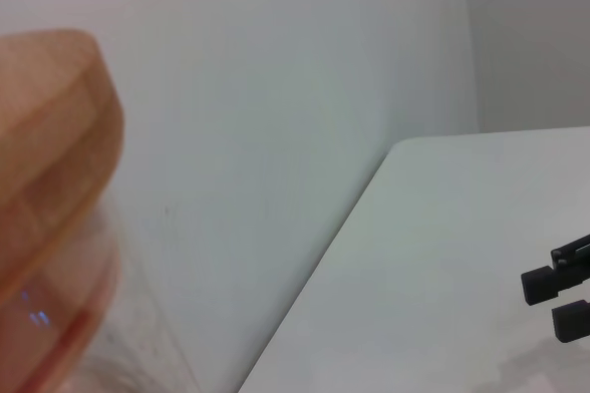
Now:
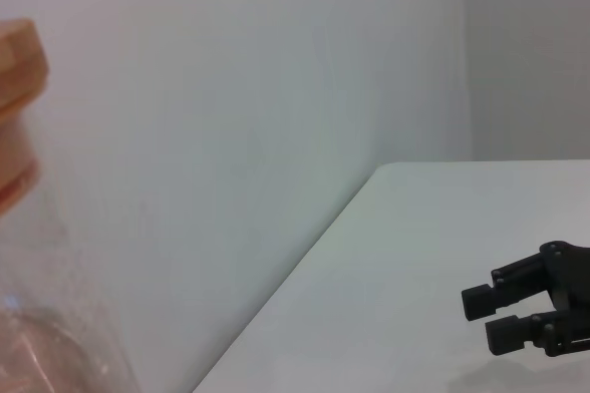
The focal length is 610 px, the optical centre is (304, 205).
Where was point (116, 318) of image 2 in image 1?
[150, 329]
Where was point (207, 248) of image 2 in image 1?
[235, 245]
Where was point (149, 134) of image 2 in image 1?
[169, 127]
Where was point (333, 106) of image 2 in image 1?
[348, 83]
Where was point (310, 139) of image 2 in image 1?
[328, 120]
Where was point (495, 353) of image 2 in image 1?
[562, 340]
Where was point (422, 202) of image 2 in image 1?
[446, 178]
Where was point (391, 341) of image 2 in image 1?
[438, 331]
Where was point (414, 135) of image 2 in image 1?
[426, 109]
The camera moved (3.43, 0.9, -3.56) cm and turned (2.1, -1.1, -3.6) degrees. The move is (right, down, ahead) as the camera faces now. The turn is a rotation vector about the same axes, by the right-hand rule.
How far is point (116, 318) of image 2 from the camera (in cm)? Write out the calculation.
In image 1: (150, 329)
Lens distortion: small
Corrected for the turn = (150, 329) rotated by (-2.1, 1.1, 3.6) degrees = (153, 342)
Parallax in x = 153 - 116 = 37 px
Pixels from centre = 153 - 304 = -151 px
Depth = (focal length * move right - pixels from centre * move ahead) / parallax = (610 * 3.43 - (-151) * (-3.56)) / 37 = (2092.3 - 537.56) / 37 = 1554.74 / 37 = 42.0 cm
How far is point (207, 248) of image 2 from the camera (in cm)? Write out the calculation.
In image 1: (235, 245)
Lens distortion: small
Corrected for the turn = (235, 245) rotated by (-2.1, 1.1, 3.6) degrees = (244, 263)
Parallax in x = 244 - 207 = 37 px
Pixels from centre = 244 - 304 = -60 px
Depth = (focal length * move right - pixels from centre * move ahead) / parallax = (610 * 3.43 - (-60) * (-3.56)) / 37 = (2092.3 - 213.6) / 37 = 1878.7 / 37 = 50.8 cm
